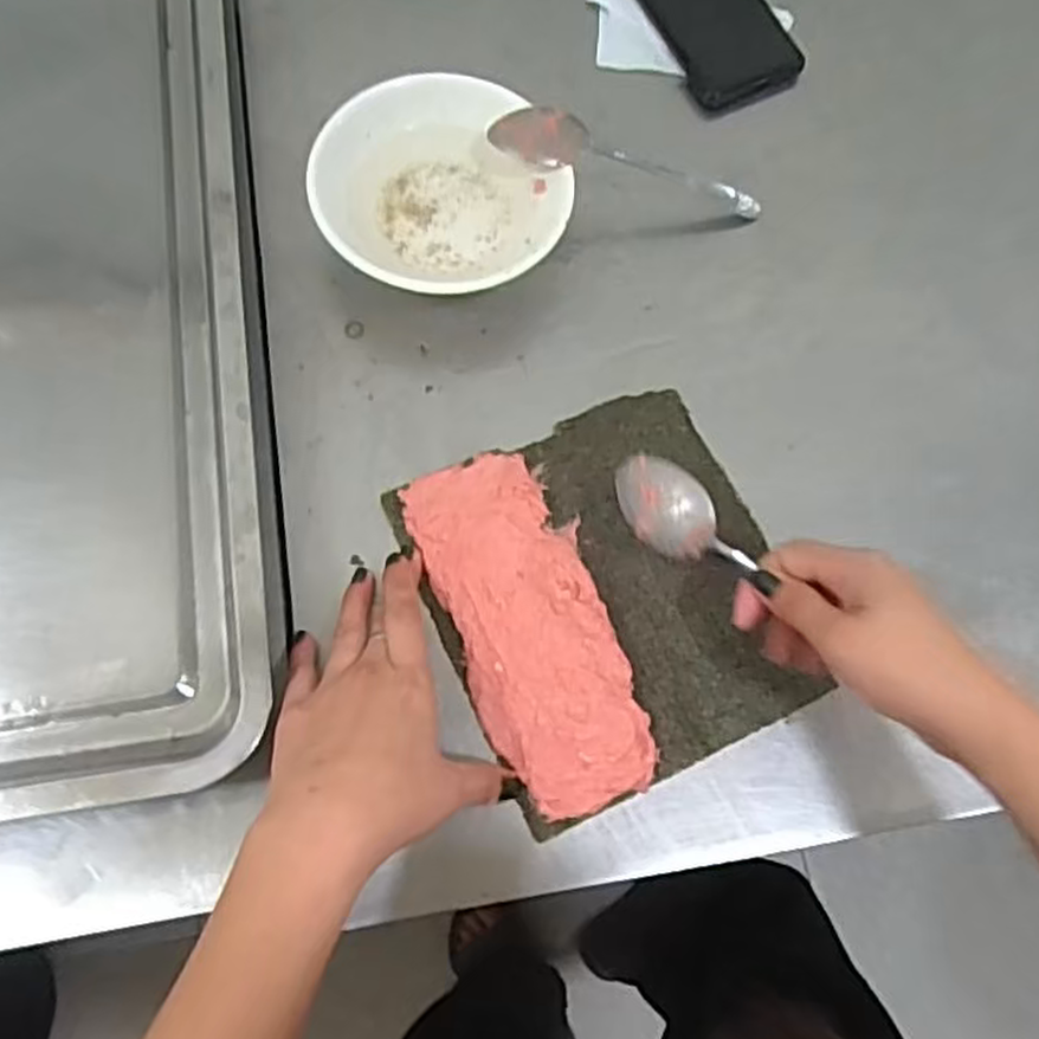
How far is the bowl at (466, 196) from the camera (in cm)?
52.3
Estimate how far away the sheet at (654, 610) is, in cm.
46.8
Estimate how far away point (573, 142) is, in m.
0.523
